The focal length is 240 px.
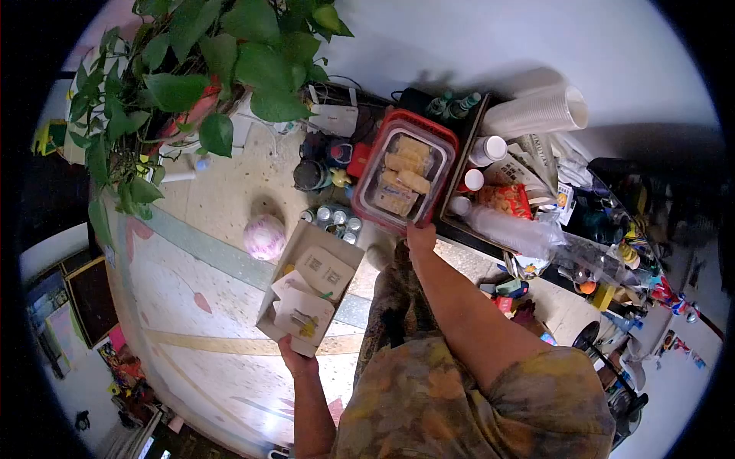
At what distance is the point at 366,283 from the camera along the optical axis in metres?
1.19

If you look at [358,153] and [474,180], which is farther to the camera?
[358,153]

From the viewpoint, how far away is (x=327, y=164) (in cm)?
88.4

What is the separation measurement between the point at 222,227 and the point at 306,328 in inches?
39.83

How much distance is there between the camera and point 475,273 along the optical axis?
1.14 meters

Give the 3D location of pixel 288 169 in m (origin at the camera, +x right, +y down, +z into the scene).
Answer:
(-0.435, -0.330, 1.034)

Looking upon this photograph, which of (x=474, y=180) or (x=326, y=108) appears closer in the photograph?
(x=474, y=180)

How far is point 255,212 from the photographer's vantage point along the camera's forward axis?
1.08m

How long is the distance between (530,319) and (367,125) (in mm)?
1385

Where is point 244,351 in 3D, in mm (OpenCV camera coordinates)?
(-1009, 847, 1398)

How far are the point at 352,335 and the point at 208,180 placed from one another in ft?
4.03

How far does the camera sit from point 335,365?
1.35m

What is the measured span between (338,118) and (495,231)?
2.743 ft

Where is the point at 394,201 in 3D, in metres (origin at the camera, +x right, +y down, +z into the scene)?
(0.032, -0.086, 0.539)

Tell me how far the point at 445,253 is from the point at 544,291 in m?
0.82

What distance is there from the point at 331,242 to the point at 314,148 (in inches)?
23.50

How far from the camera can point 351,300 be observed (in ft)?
3.99

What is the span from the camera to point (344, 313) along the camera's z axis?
1.22 meters

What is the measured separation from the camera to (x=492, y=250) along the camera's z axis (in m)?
0.69

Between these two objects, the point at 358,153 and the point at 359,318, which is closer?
the point at 358,153

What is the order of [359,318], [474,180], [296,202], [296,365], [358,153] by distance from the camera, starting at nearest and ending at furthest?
[296,365] < [474,180] < [358,153] < [296,202] < [359,318]

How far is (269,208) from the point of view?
1074 mm

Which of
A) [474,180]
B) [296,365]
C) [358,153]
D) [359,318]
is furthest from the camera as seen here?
[359,318]
